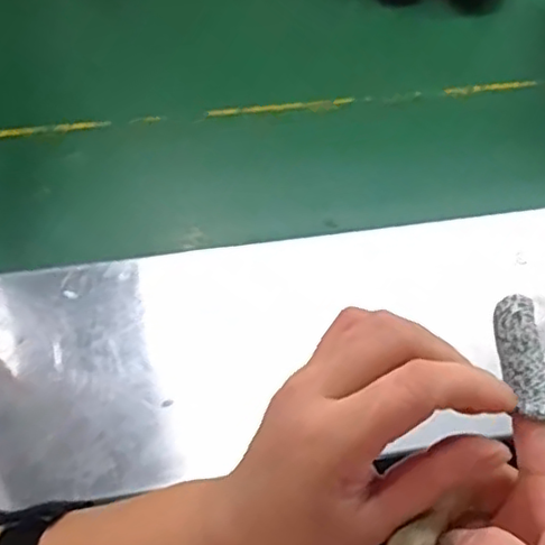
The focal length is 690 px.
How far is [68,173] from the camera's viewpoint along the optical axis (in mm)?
821

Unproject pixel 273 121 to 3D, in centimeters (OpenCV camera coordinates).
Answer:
(0.3, -17.8, 82.8)

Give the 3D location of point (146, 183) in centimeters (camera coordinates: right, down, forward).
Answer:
(-14.2, -10.2, 82.8)

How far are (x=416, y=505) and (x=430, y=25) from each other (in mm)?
807

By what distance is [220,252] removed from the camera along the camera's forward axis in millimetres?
720

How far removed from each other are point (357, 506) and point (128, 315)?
48.1 centimetres

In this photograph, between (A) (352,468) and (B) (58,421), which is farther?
(B) (58,421)

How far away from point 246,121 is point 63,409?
0.381m

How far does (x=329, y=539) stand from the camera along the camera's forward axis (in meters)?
0.242

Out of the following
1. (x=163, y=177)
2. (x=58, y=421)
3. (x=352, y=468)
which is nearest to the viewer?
(x=352, y=468)

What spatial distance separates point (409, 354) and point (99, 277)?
51.8cm

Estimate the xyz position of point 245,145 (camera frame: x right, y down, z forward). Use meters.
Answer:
(-0.030, -0.150, 0.830)

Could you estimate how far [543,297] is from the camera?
0.651 metres

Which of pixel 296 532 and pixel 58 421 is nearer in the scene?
pixel 296 532

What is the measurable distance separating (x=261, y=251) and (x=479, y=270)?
0.730 ft

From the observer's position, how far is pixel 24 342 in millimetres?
687

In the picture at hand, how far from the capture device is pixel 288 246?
71.5 cm

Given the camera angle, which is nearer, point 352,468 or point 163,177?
point 352,468

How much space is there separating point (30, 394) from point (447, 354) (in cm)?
51.4

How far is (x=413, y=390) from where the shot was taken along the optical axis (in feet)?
0.760

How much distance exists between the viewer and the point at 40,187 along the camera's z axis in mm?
810

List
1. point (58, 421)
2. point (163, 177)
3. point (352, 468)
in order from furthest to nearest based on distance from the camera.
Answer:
1. point (163, 177)
2. point (58, 421)
3. point (352, 468)

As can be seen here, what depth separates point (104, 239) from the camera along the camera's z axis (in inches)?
32.03
